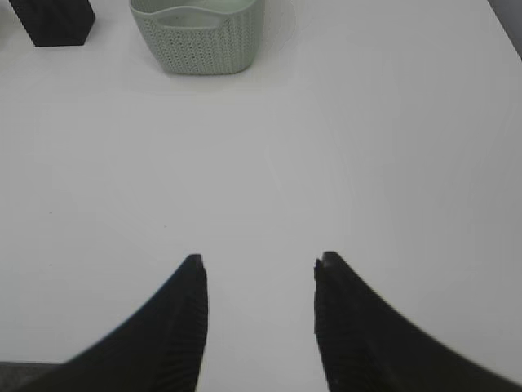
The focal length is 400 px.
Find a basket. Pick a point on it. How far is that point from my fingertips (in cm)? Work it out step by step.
Where the fingertips would meet: at (258, 264), depth: about 12.1 cm
Basket: at (197, 34), depth: about 45.0 cm
Ahead = object depth - fingertip depth = 45.0 - 12.1 = 32.9 cm
Right of the fingertips: about -7.2 cm
Down from the fingertips: about -18.9 cm
Total distance = sqrt(ahead^2 + right^2 + down^2) = sqrt(32.9^2 + (-7.2)^2 + (-18.9)^2) = 38.6 cm
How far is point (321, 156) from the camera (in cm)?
42.4
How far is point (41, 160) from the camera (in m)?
0.440
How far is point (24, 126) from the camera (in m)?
0.473
